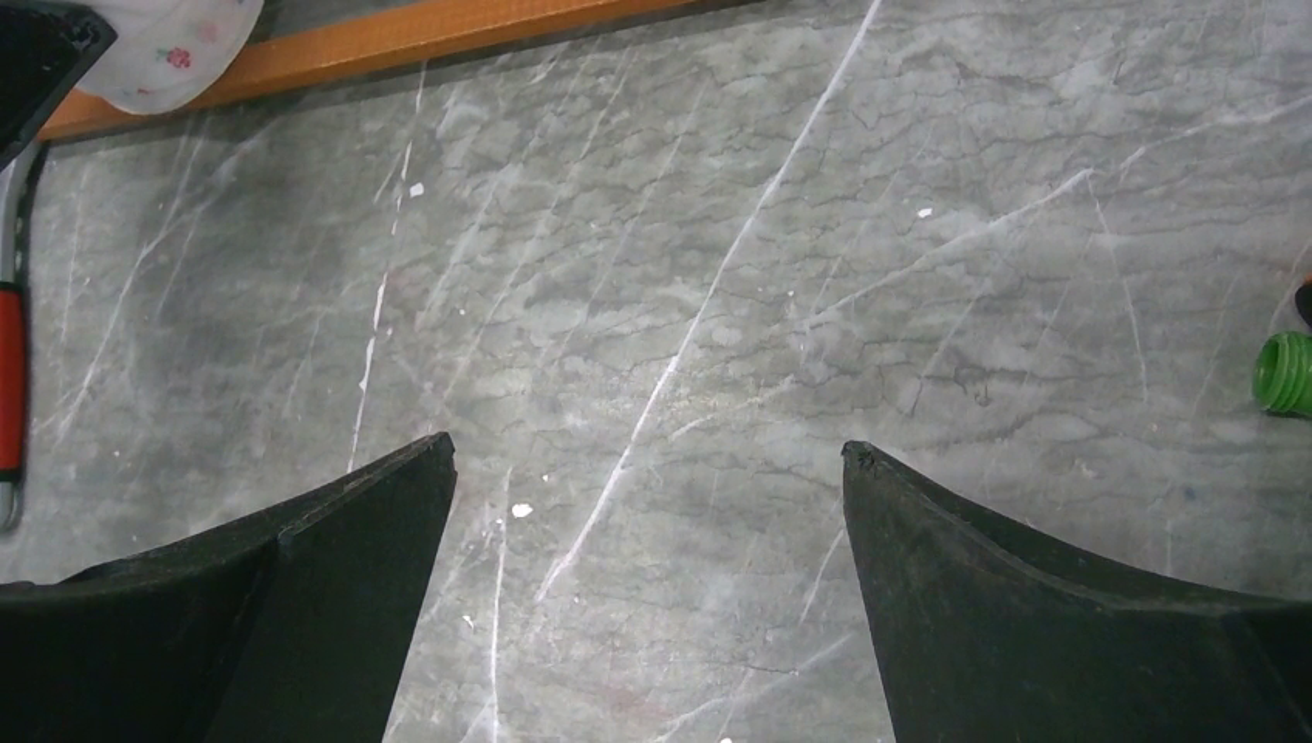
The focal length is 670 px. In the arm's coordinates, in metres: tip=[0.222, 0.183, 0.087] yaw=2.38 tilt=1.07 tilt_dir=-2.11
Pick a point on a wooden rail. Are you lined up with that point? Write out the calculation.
Wooden rail: at (307, 65)
Where the gripper would land if it went straight down: (740, 460)
Gap right in the image ≈ -0.176 m
Gap up in the image ≈ 0.165 m
Image right, in the arm's axes = (cos(yaw), sin(yaw)) = (cos(2.38), sin(2.38)) = (-0.724, 0.690)
Image up, in the arm's axes = (-sin(yaw), cos(yaw)) = (-0.690, -0.724)
Move = gap right × image right + gap up × image up = -0.176 × (-0.724, 0.690) + 0.165 × (-0.690, -0.724) = (0.014, -0.241) m
Goal = tip + move = (0.222, 0.183) + (0.014, -0.241) = (0.236, -0.058) m
Distance to move = √(0.014² + (-0.241)²) = 0.241 m
Lined up (within 0.02 m)? 0.241 ≥ 0.02, so no
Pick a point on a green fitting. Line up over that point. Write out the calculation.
Green fitting: at (1281, 372)
Where the gripper would land if it went straight down: (740, 460)
Gap right in the image ≈ 0.139 m
Gap up in the image ≈ 0.019 m
Image right, in the arm's axes = (cos(yaw), sin(yaw)) = (cos(2.38), sin(2.38)) = (-0.724, 0.690)
Image up, in the arm's axes = (-sin(yaw), cos(yaw)) = (-0.690, -0.724)
Move = gap right × image right + gap up × image up = 0.139 × (-0.724, 0.690) + 0.019 × (-0.690, -0.724) = (-0.114, 0.082) m
Goal = tip + move = (0.222, 0.183) + (-0.114, 0.082) = (0.108, 0.265) m
Distance to move = √((-0.114)² + 0.082²) = 0.140 m
Lined up before the move (within 0.02 m)? 0.140 ≥ 0.02, so no
